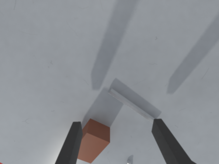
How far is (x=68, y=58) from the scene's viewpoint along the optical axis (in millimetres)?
112

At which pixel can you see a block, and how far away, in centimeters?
(93, 140), 12.9 centimeters

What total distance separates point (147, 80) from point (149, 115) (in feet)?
0.157

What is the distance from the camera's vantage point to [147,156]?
0.176 m

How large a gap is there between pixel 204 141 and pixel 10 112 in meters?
0.275

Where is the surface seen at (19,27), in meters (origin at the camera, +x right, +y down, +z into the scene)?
(-0.083, -0.050, 0.100)

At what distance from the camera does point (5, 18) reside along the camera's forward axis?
0.097 m

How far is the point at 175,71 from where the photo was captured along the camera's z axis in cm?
11.7

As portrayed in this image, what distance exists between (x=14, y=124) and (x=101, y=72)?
144mm

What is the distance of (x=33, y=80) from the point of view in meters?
0.122

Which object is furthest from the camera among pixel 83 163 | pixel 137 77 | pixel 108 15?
pixel 83 163

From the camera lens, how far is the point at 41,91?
12.8 centimetres

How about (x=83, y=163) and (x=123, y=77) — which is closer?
(x=123, y=77)

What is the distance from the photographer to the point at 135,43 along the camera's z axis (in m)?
0.105

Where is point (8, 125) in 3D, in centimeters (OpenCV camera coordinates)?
(-13.9, 6.0, 15.0)

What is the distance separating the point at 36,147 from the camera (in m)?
0.169

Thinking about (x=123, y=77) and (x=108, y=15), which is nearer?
(x=108, y=15)

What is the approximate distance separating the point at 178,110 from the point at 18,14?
0.652 ft
